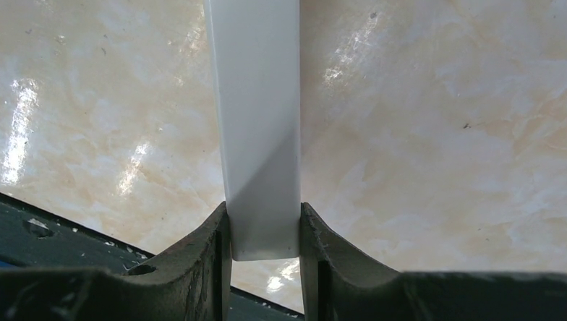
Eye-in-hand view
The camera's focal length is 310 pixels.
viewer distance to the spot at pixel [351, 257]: 83 millimeters
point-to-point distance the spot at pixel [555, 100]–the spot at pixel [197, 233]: 171 millimeters
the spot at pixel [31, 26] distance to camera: 128 millimeters
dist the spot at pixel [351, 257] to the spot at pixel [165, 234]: 153 millimeters
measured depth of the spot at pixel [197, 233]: 100 millimeters
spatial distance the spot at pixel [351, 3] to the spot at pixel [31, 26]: 134 millimeters
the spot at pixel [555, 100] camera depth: 149 millimeters
